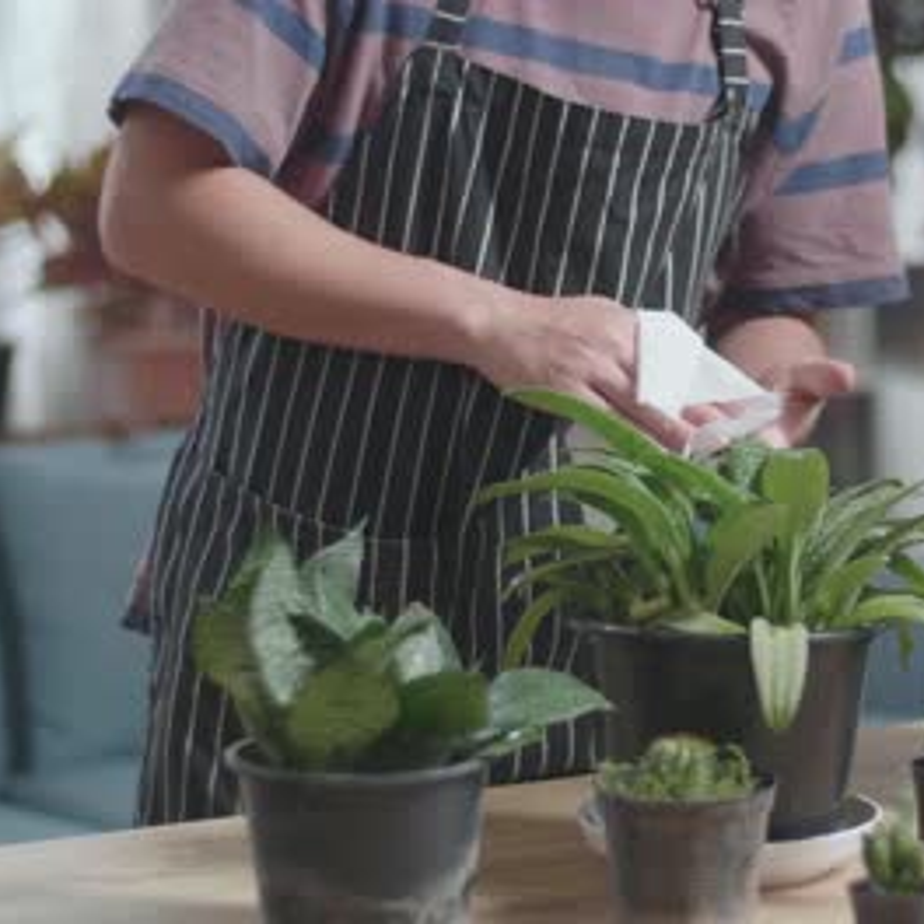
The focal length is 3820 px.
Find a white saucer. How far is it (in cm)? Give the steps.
Pixel: (782, 852)
Opposite edges: (582, 838), (859, 848)
Size in the image = √((859 - 582)² + (848 - 838)²) = 277 px
Real size ≈ 17.3 cm
Depth = focal length × real size / size in the image = 3820 × 17.3 / 277 = 238.6 cm
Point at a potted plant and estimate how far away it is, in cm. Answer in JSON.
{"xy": [740, 600], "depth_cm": 239.3}
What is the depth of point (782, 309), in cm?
325.9
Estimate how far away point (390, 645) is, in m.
2.173
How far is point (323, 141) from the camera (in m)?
2.941
